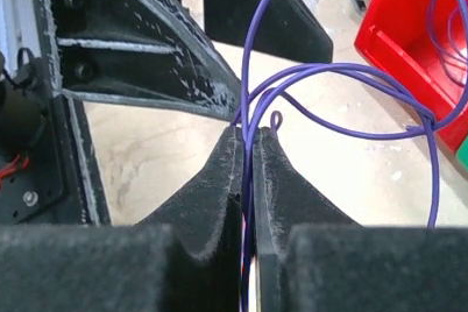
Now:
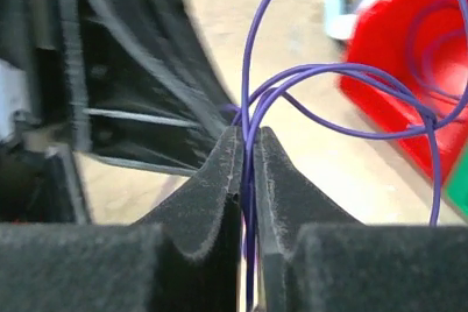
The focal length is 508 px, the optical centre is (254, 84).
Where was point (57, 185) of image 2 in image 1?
[62, 125]
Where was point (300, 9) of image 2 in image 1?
out of view
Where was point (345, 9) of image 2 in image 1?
out of view
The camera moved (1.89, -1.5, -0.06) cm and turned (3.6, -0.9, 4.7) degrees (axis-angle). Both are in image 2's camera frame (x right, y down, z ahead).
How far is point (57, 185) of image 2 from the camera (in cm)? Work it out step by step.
Same point in image 1: (62, 125)
Lens distortion: small
Without the rotation = (62, 125) rotated by (-3.6, 0.9, -4.7) degrees = (75, 172)
Shift in x = 75 - 57 = 18 px
Pixels from centre = 75 - 254 = -179 px
Depth = (focal length × move right - pixels from centre × move ahead) / shift = (508 × 1.89 - (-179) × (-0.06)) / 18 = (960.12 - 10.74) / 18 = 949.38 / 18 = 52.7 cm
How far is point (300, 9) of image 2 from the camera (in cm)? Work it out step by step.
Same point in image 1: out of view, so can't triangulate
Depth by eye ≈ 51.2 cm
